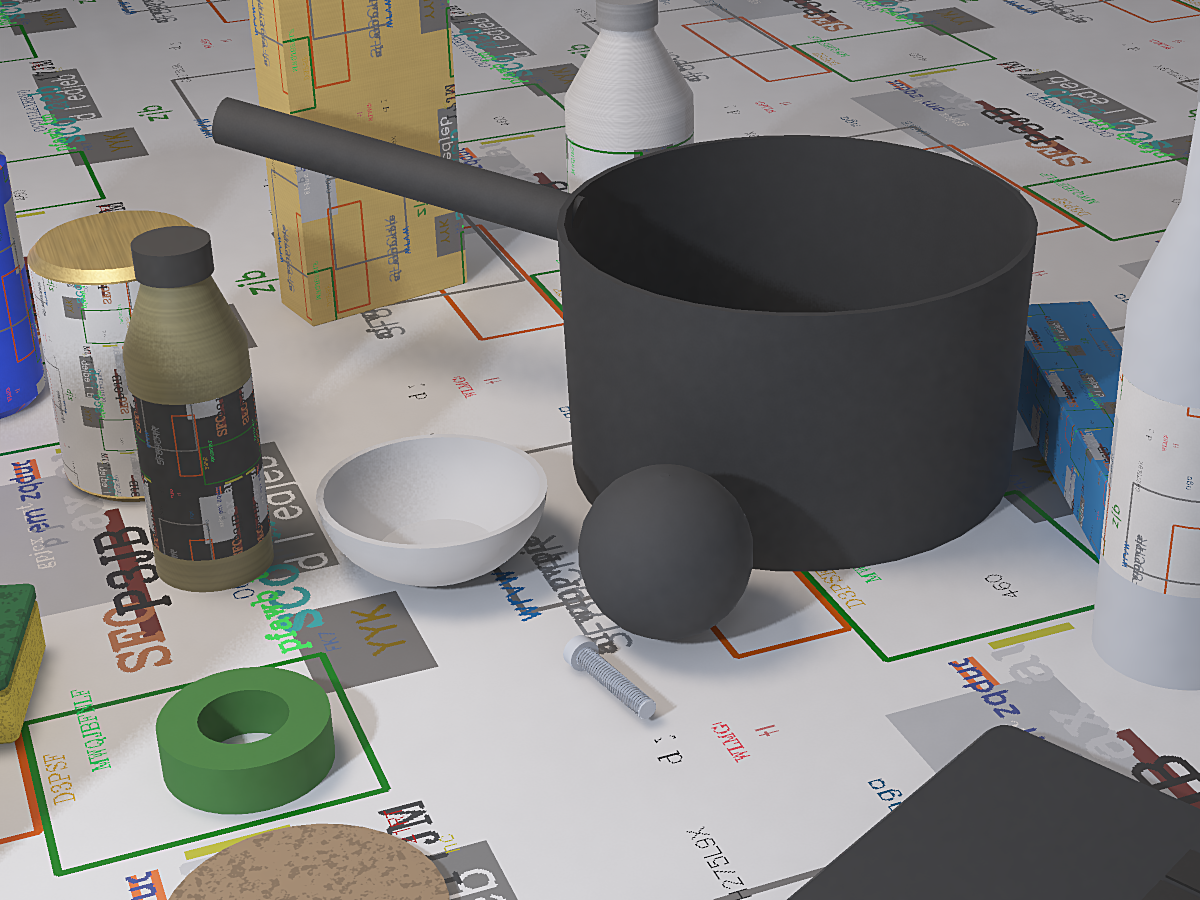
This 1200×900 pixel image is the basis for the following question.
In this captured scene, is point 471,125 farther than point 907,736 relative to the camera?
Yes

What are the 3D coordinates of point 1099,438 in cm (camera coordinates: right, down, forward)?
(20.6, -0.5, 82.4)

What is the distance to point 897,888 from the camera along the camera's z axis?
622mm

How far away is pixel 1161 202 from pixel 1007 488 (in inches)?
14.00

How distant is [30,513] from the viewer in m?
0.867

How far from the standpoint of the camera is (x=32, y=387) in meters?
0.949

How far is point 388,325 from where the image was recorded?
1027mm

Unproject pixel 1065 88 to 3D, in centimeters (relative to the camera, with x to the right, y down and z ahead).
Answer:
(30.9, -24.0, 132.7)

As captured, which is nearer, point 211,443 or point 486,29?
point 211,443

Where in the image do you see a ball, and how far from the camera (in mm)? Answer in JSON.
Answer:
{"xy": [665, 552], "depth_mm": 727}

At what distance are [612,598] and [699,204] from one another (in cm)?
25.9

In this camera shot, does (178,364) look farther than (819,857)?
Yes

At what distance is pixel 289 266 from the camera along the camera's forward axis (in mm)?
1030

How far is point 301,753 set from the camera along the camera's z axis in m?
0.682

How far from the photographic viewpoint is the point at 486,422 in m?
0.930

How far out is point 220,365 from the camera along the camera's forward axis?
76.5 centimetres

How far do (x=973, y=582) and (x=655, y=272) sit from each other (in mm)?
228

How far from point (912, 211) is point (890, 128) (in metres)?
0.366
